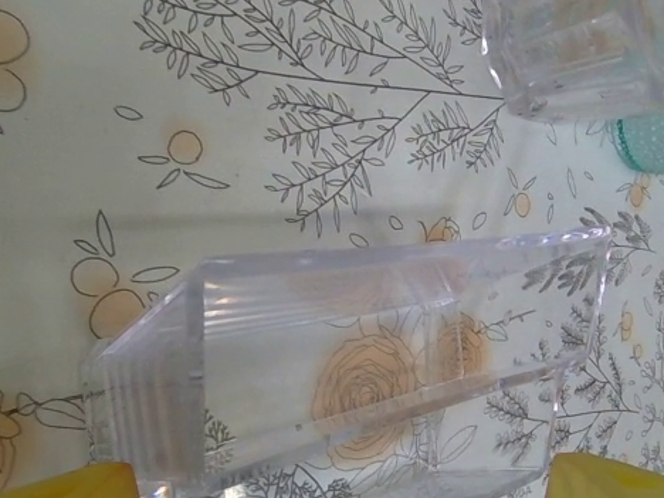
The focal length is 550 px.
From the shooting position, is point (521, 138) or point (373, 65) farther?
point (521, 138)

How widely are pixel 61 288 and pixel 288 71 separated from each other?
0.260 feet

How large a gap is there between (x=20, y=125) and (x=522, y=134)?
167 millimetres

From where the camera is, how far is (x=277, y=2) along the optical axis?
14.7cm

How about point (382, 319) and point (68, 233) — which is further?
point (382, 319)

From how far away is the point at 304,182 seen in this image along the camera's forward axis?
153 millimetres

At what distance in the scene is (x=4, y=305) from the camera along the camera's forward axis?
111mm

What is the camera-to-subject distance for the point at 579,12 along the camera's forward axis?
0.168m

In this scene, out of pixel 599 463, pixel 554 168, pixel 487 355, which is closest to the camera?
pixel 599 463

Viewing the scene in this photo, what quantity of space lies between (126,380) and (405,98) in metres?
0.115

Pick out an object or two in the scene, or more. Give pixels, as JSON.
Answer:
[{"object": "clear box", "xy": [356, 369]}]

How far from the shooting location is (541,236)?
21.3 cm

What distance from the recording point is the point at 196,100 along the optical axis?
13.5cm

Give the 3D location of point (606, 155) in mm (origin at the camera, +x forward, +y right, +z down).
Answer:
(246, 121, -41)

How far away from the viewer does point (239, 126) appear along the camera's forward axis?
14.1 centimetres

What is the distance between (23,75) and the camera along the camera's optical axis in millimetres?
113

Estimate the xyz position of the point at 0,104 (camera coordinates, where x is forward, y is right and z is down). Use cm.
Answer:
(11.1, -6.6, -2.9)
